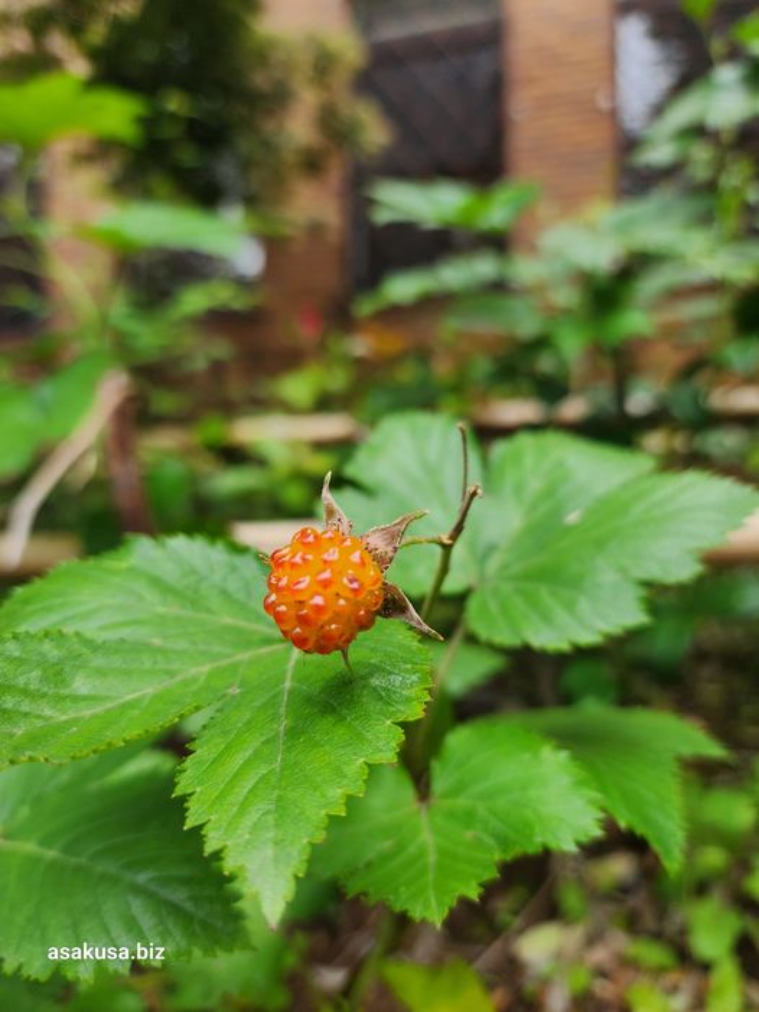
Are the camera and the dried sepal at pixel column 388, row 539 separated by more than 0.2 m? No.
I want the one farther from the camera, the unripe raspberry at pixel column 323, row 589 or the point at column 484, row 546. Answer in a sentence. In terms of distance to the camera, between the unripe raspberry at pixel column 323, row 589 and the point at column 484, row 546 the larger belongs to the point at column 484, row 546.
